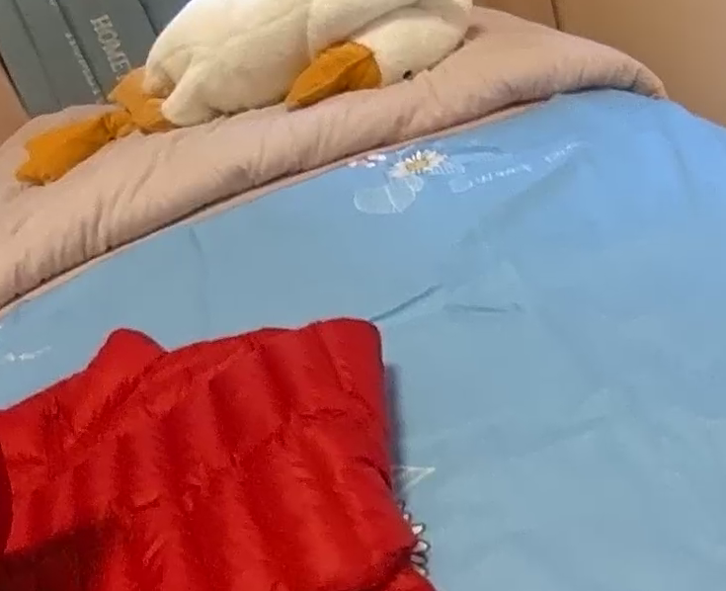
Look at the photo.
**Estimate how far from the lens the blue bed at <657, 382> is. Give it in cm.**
32.2 cm

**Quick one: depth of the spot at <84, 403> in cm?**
39.6 cm

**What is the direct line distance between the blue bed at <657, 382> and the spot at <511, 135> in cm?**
42.9 cm

